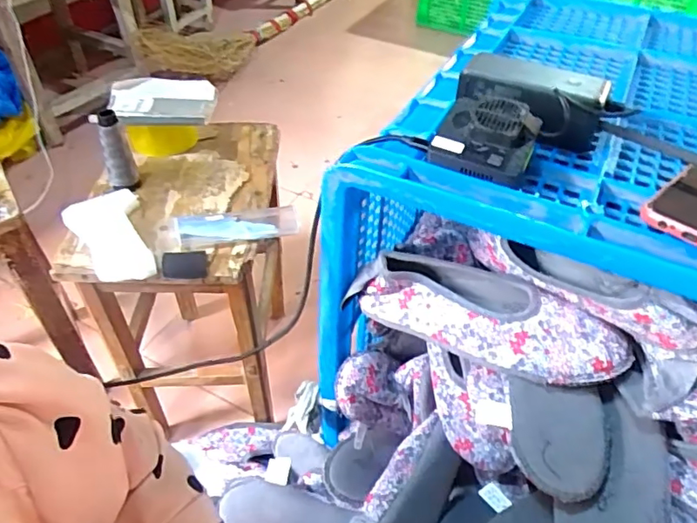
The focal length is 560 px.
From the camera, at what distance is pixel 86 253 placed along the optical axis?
2.258 ft

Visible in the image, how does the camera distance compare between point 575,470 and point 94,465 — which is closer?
point 94,465

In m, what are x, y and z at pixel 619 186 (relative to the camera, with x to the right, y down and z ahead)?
(0.228, -0.063, 0.468)

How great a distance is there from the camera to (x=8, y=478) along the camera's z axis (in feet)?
0.760

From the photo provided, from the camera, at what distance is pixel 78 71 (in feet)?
6.479

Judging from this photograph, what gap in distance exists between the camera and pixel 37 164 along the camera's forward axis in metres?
1.582

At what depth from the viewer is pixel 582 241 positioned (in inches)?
16.00

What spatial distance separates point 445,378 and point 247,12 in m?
2.161

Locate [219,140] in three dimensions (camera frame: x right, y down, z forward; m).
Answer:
(-0.199, -0.186, 0.860)

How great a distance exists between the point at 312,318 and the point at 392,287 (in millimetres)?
591

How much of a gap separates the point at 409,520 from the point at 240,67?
1.753 m

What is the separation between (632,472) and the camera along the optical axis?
1.595ft

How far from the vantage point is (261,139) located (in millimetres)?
852

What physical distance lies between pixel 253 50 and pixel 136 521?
1.931 m

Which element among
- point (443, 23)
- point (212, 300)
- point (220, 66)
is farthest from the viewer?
point (443, 23)

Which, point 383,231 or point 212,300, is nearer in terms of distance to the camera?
point 383,231

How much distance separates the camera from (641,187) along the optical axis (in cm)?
46.7

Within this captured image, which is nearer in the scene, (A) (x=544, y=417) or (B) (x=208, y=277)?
(A) (x=544, y=417)

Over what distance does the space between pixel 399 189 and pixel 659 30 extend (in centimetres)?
51.8

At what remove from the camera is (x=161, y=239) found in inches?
27.79

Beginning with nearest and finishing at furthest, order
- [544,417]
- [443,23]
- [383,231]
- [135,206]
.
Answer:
1. [544,417]
2. [383,231]
3. [135,206]
4. [443,23]

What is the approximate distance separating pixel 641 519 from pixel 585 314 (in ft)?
0.574

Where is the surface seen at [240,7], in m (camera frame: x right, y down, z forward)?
(-0.461, -1.080, 2.367)
